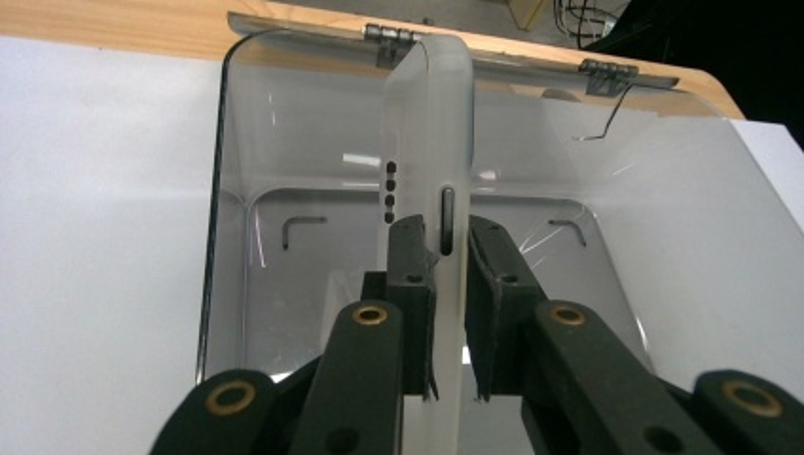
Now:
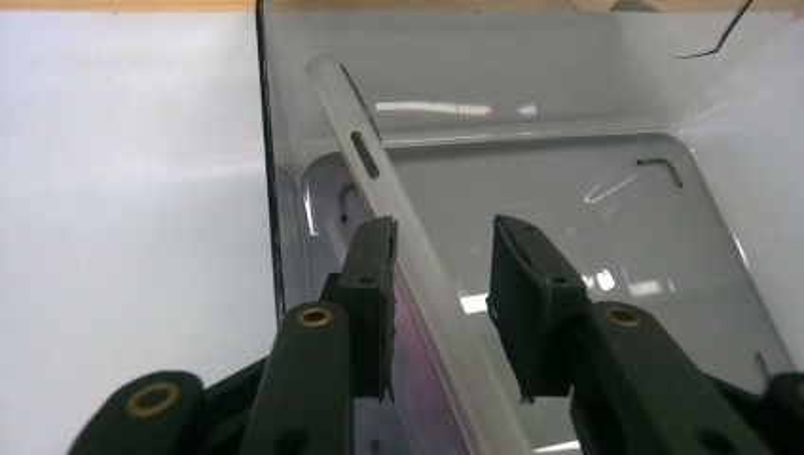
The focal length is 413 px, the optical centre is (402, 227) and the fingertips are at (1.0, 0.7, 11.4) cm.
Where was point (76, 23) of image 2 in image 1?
[63, 53]
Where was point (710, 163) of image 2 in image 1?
[609, 229]
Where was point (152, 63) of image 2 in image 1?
[128, 95]
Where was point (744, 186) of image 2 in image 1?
[636, 250]
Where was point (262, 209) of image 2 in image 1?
[204, 230]
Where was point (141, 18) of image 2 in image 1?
[124, 56]
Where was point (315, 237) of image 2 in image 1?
[256, 261]
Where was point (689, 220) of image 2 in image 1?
[590, 275]
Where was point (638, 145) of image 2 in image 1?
[553, 207]
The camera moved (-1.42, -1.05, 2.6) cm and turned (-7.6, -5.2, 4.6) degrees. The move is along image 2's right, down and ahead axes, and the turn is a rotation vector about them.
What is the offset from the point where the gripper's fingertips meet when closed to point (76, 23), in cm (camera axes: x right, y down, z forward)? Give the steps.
Match in image 1: (63, 53)
Lens distortion: small, but the point shifts too little to triangulate reliably
Depth: about 20.4 cm
Right of the camera: about -16.3 cm
Down from the camera: about -10.2 cm
Offset = (right, down, depth) - fingertips = (-16.3, -10.2, 20.4) - (1.0, 0.7, 11.4) = (-17.3, -10.9, 9.0) cm
If I closed now, would that point be between the fingertips? no
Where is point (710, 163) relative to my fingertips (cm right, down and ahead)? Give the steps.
Match in image 1: (609, 229)
Lens distortion: small
Corrected for the turn = (609, 229) rotated by (7.6, 5.2, -4.6) degrees = (658, 153)
Parallax in x = 658 - 710 = -52 px
Pixels from centre = 658 - 402 = 256 px
Depth = (focal length * move right - pixels from centre * move ahead) / parallax = (413 * (-1.42) - 256 * 2.6) / (-52) = (-586.46 - 665.6) / (-52) = -1252.06 / (-52) = 24.1 cm
Right of the camera: about 18.2 cm
Down from the camera: about -3.8 cm
Offset = (right, down, depth) - fingertips = (18.2, -3.8, 24.1) - (1.0, 0.7, 11.4) = (17.2, -4.5, 12.7) cm
If I closed now, would that point be between the fingertips? no
